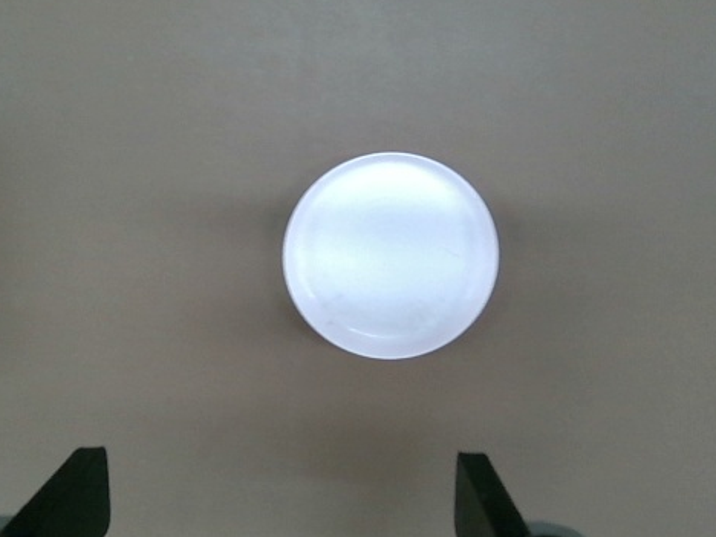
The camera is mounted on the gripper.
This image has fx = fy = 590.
1. Ranking the point at (x=109, y=387) and the point at (x=488, y=63) by distance from the camera, which comes out farther?
a: the point at (x=109, y=387)
b: the point at (x=488, y=63)
a
2. Camera-to-point at (x=348, y=210) range?
a: 92.7 cm
b: 28.4 cm
c: 15.7 cm
d: 51.3 cm
d
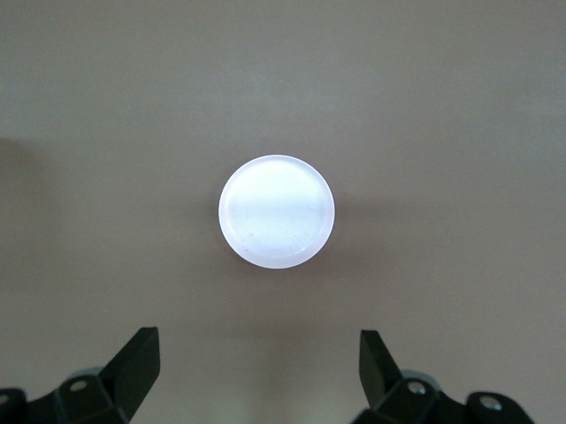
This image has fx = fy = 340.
3. Ranking the point at (x=382, y=149) and the point at (x=529, y=409) by distance from the camera, which comes out farther?
a: the point at (x=529, y=409)
b: the point at (x=382, y=149)
a
4. Camera-to-point at (x=491, y=259) range?
a: 28.4 cm
b: 57.9 cm
b
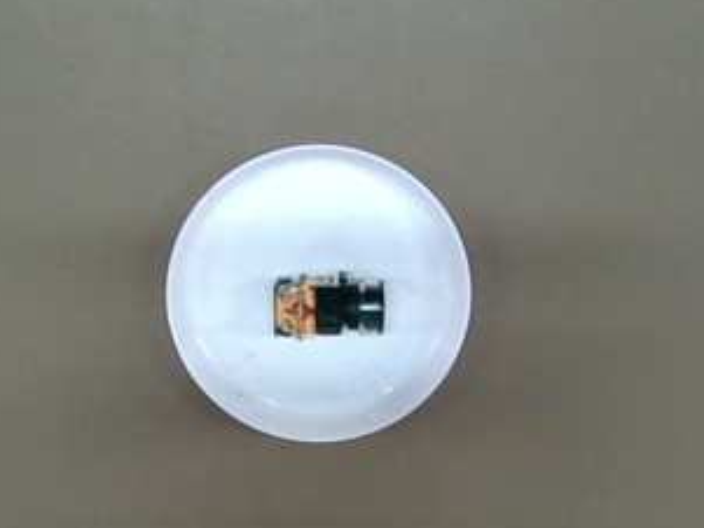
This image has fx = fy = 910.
5. Camera-to-point at (x=487, y=330) range?
a: 57.4 cm
b: 35.2 cm
a
